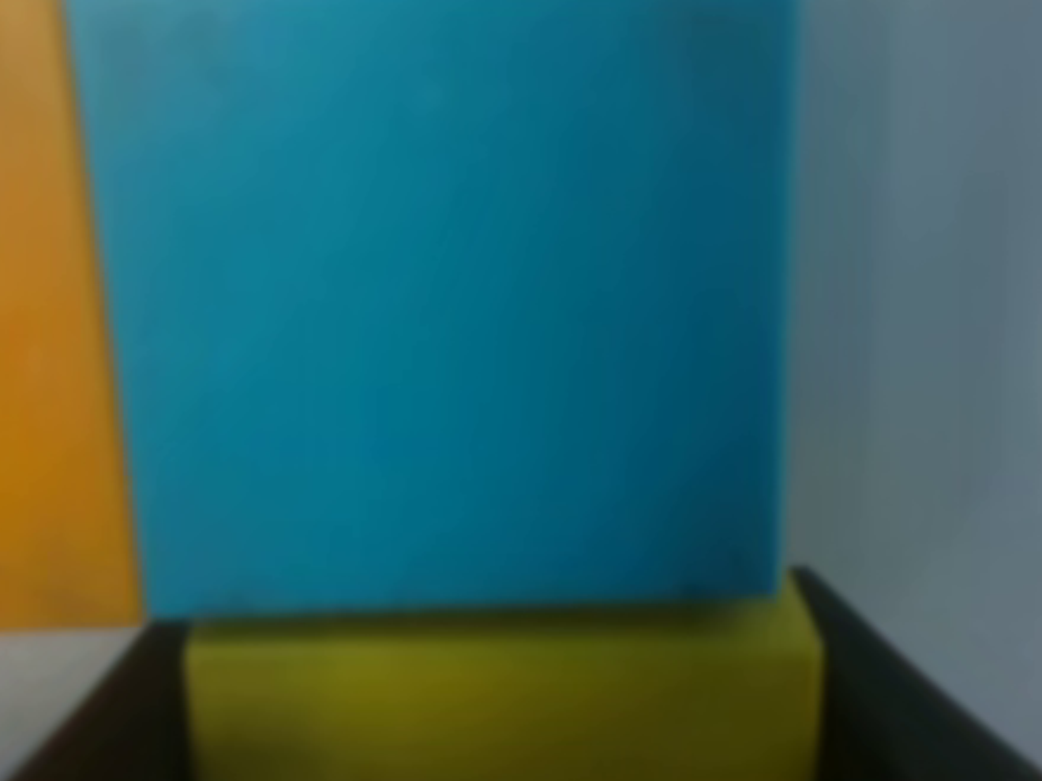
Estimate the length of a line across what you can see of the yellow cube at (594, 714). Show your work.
Actual size ≈ 4.4 cm
Edges: (188, 714), (820, 714)
Size in the image = 820 − 188 = 632 px
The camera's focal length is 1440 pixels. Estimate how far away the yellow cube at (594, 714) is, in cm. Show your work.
Depth = focal length × actual size / size in the image = 1440 × 4.4 / 632 = 10.0 cm
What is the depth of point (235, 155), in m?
0.085
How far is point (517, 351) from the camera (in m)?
0.089
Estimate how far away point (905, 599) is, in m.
0.150
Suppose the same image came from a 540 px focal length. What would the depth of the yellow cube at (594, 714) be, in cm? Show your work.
Depth = focal length × actual size / size in the image = 540 × 4.4 / 632 = 3.8 cm
